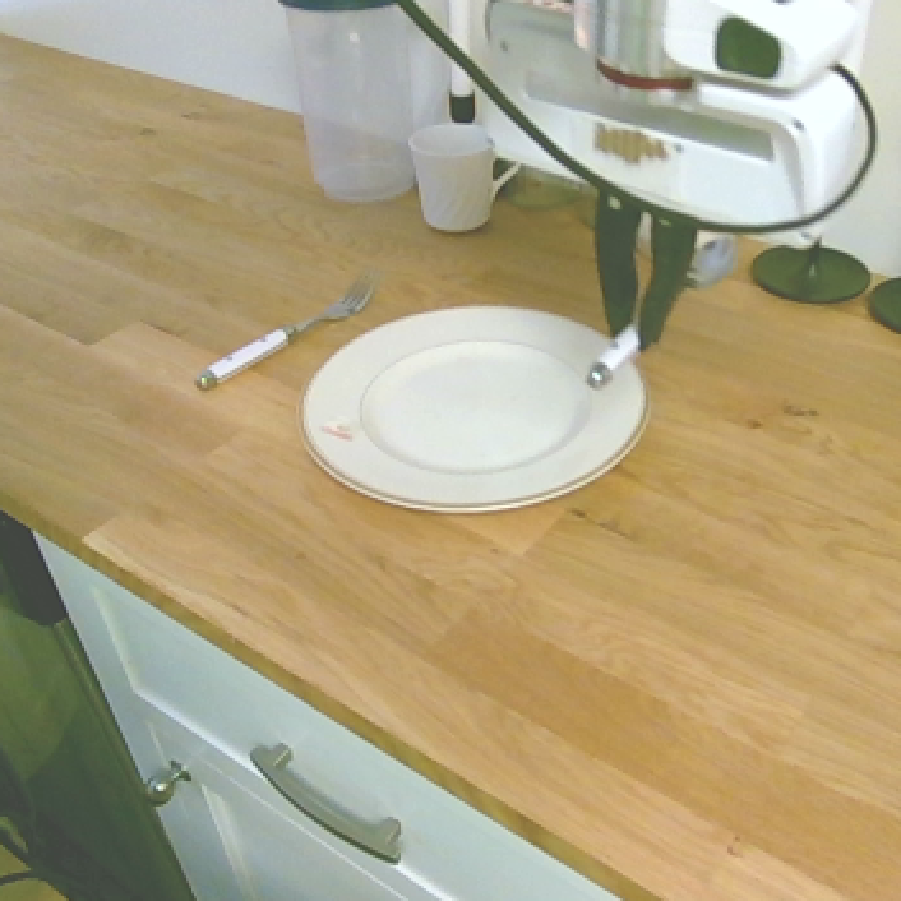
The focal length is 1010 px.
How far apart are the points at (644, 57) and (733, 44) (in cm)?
4.1
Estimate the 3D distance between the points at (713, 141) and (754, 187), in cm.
3.0
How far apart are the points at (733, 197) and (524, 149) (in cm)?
12.6
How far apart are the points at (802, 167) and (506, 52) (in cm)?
17.0
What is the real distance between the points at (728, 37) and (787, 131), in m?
0.051
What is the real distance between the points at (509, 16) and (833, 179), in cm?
18.6
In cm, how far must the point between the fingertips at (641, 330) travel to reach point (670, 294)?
3.5
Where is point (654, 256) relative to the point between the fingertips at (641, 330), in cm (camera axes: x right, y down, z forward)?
0.2, -3.5, -4.9
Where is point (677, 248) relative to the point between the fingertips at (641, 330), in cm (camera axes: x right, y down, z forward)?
1.4, -3.7, -5.9
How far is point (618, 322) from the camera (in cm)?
59.7
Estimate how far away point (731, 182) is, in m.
0.496
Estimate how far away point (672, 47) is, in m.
0.451
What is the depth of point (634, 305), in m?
0.596
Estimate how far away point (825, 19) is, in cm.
44.4
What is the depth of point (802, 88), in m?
0.447
